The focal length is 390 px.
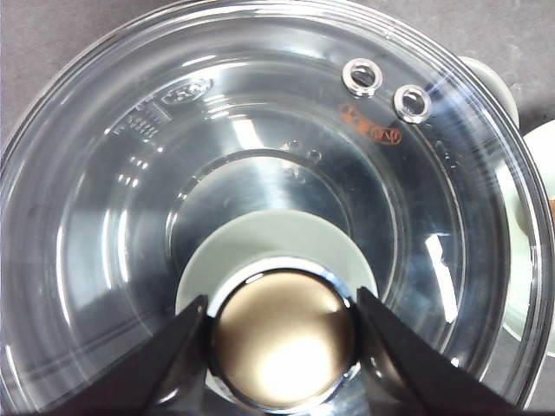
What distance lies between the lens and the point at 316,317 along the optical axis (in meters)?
0.108

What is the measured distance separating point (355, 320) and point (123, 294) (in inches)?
7.06

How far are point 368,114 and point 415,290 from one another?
11.8 cm

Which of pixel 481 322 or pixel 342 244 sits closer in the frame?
pixel 342 244

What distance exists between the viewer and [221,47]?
0.569 ft

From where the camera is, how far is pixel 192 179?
27.2cm

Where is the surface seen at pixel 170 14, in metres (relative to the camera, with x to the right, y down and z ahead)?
(-0.046, -0.076, 0.155)

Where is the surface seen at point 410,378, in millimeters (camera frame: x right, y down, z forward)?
(24, 34, 79)

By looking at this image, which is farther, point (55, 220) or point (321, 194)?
point (321, 194)

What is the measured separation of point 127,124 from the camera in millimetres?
195

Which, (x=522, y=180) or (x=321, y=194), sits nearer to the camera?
(x=522, y=180)

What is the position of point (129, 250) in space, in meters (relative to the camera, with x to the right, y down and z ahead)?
(-0.101, 0.027, 0.251)

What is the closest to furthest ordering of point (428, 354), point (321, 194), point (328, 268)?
point (428, 354), point (328, 268), point (321, 194)

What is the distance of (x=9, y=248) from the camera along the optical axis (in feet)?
0.543

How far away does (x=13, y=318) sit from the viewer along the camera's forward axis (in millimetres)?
167

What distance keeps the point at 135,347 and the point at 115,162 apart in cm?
10.9

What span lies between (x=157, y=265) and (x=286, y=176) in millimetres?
109

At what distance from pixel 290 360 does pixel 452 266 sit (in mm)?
145

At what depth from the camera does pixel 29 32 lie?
12.05 inches

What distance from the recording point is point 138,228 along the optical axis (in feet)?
0.833

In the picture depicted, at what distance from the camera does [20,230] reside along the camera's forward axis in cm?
16.8

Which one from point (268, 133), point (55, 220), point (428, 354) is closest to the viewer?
point (428, 354)

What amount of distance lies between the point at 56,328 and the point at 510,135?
0.222 m
